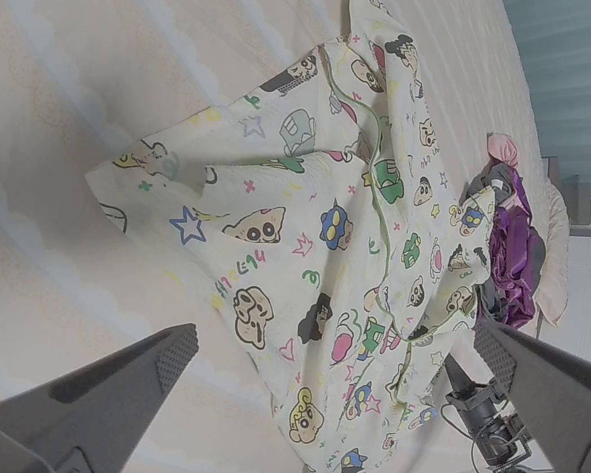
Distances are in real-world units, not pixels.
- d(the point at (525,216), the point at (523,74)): 0.81 meters
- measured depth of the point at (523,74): 0.85 meters
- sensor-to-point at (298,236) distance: 0.24 meters
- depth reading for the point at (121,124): 0.16 meters
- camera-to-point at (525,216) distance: 0.50 meters
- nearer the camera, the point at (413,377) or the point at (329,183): the point at (329,183)
